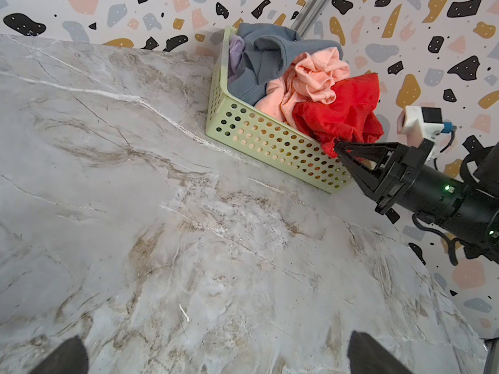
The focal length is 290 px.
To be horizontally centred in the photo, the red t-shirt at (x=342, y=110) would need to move left.
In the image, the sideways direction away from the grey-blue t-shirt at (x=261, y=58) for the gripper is left.
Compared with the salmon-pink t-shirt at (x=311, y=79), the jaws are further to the left in the image.
